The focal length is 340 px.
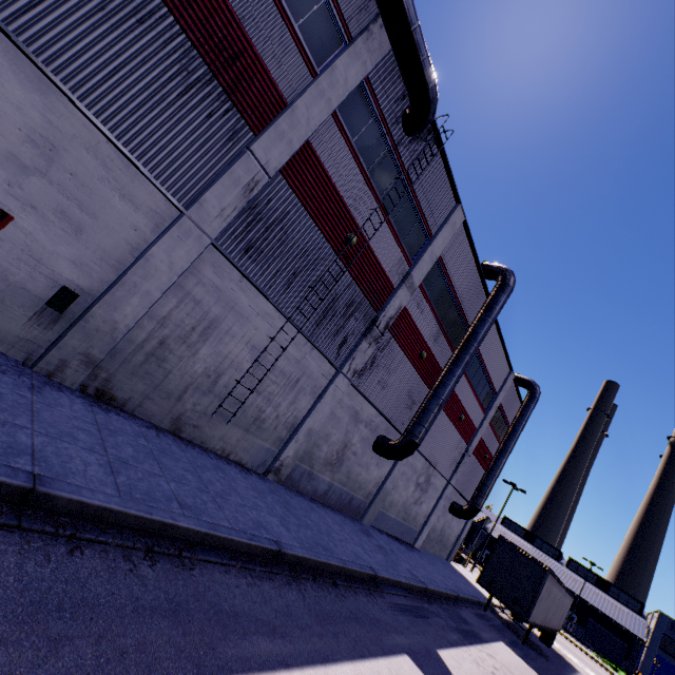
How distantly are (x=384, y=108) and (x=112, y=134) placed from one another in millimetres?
8881

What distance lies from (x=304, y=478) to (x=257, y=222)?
10399 millimetres

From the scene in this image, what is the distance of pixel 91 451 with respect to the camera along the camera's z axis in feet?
19.3

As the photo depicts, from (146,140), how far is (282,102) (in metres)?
3.99

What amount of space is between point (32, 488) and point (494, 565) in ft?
70.5

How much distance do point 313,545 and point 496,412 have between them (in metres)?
22.9

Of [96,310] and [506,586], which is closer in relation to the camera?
[96,310]

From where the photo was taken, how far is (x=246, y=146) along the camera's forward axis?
9.27 m

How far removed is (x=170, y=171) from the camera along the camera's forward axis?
827 centimetres

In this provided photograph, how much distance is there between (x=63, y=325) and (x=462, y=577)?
2982 cm

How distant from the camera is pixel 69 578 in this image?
371 centimetres

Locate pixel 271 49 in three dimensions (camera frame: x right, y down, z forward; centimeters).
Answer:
(-177, -774, 905)

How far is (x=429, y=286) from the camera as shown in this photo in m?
16.9

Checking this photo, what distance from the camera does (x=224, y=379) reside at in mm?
10680

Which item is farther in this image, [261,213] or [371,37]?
[371,37]

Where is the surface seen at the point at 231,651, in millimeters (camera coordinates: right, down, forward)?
(-1353, 4006, 4309)

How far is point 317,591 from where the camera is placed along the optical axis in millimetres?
7551

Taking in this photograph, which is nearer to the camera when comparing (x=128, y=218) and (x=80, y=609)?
(x=80, y=609)

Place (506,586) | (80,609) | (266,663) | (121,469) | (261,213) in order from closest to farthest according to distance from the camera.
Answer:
(80,609)
(266,663)
(121,469)
(261,213)
(506,586)

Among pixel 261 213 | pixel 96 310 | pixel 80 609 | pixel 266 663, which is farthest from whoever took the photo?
pixel 261 213

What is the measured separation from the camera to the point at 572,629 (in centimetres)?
5534

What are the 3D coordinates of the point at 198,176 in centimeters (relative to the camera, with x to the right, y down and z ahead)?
(-358, -415, 870)

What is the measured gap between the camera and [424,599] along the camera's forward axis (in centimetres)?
1308
